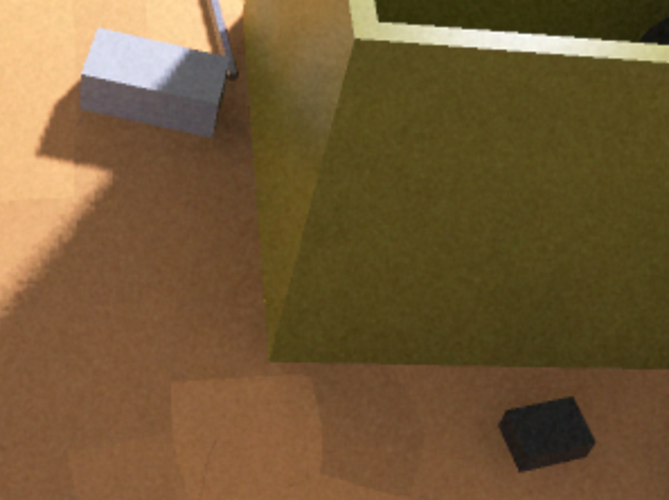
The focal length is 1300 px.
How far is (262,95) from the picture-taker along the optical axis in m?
0.549

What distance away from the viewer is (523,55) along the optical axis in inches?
15.18

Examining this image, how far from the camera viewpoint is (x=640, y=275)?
0.482m

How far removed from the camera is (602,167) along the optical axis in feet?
1.412

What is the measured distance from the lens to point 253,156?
1.865 feet

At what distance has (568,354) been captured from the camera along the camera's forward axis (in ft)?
1.711

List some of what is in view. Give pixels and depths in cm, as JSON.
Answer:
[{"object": "block", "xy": [154, 82], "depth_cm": 55.6}]

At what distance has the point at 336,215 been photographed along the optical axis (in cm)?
43.7
